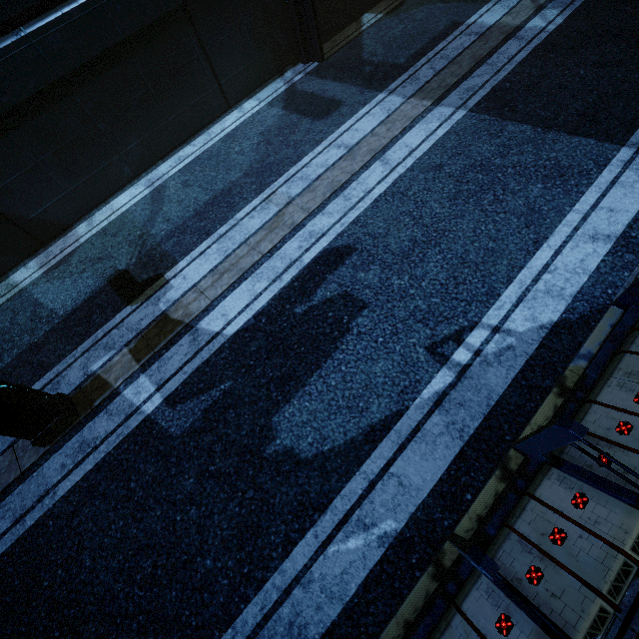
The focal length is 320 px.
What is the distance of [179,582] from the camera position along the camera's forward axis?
3645mm

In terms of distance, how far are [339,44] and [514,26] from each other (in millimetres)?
4637

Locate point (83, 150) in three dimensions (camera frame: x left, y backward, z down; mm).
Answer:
(5367, -7262, -3846)

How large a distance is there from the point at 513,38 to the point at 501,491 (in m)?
9.98

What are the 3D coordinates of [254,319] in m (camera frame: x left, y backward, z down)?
(1.07, -5.25, -0.01)

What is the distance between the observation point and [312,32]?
8711 millimetres

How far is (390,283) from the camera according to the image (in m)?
5.00

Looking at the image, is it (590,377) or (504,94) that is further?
(504,94)

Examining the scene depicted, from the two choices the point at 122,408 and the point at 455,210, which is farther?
the point at 455,210

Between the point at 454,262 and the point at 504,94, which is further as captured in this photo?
the point at 504,94

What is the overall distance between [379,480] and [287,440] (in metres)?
1.25

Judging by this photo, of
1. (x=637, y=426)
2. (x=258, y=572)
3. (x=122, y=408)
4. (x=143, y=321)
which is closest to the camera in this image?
(x=637, y=426)

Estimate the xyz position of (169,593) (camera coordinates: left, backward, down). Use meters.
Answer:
(1.70, -3.61, 3.10)

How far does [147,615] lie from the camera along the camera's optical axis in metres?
3.56

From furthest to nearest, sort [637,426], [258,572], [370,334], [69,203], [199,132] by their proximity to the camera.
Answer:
[199,132], [69,203], [370,334], [258,572], [637,426]

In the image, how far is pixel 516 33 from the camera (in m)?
7.76

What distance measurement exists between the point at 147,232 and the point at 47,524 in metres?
5.47

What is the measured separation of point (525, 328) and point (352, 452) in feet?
9.03

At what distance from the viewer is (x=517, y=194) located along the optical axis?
17.4ft

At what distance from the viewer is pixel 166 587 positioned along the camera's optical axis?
3648 mm

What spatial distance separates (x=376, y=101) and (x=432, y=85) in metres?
1.29

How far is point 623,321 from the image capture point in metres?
3.79

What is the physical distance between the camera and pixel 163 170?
27.1 feet
